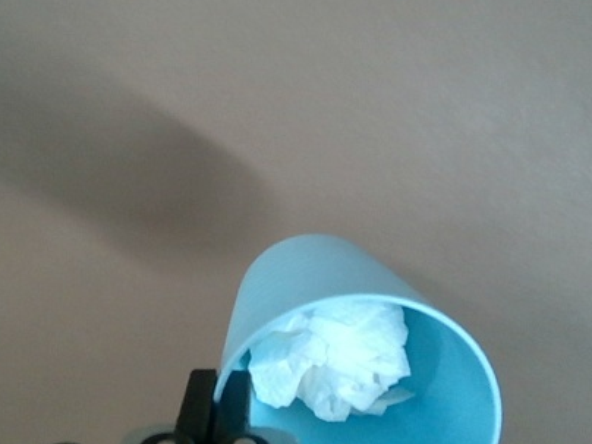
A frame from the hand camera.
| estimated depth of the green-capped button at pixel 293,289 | no green-capped button in view |
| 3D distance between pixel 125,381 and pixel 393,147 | 206 mm |
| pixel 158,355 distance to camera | 330 mm |
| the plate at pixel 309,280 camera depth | not found |
